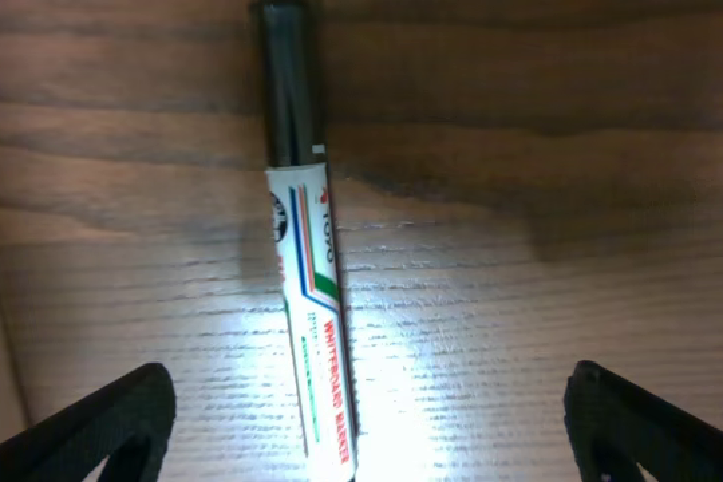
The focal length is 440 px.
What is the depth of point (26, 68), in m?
0.116
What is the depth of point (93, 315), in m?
0.132
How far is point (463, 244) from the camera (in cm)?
12.3
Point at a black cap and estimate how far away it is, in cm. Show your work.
Location: (297, 85)
Endpoints: (264, 85), (314, 79)
Apparent span = √((314 − 264)² + (85 − 79)²) = 50 px
Physical span ≈ 1.3 cm
Depth = focal length × physical span ÷ apparent span = 440 × 1.3 ÷ 50 = 11.4 cm
